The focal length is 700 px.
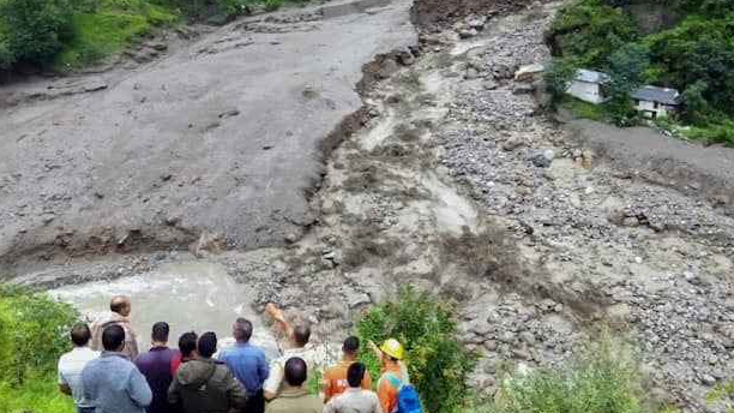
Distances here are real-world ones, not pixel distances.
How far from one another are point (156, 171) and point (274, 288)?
831cm

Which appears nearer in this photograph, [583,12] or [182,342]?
[182,342]

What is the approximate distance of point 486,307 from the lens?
1993cm

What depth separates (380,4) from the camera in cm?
4706

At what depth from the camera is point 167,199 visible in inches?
984

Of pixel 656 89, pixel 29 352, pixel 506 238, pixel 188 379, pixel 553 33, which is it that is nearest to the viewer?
pixel 188 379

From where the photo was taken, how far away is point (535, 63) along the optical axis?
34.9 m

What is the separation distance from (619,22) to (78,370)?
2988 centimetres

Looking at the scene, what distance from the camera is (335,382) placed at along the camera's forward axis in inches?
342

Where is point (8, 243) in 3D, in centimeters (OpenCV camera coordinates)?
(-1215, 125, 2341)

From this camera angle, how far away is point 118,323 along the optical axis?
9.31 metres

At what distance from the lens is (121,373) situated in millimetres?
7874

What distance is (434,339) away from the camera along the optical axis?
11562 mm

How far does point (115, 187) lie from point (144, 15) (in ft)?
70.3

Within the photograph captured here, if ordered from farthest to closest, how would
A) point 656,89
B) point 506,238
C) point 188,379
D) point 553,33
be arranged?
point 553,33
point 656,89
point 506,238
point 188,379

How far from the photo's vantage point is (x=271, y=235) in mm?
23509

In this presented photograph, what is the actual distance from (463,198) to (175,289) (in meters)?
10.4

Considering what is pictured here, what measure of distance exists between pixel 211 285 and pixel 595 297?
11339 mm

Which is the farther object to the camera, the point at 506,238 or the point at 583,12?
the point at 583,12

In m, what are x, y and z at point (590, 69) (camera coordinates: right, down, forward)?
(9.78, -6.02, 31.24)

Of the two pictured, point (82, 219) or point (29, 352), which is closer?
point (29, 352)

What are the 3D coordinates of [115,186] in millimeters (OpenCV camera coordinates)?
(-9392, -738, 25921)

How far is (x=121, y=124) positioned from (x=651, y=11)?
79.7ft
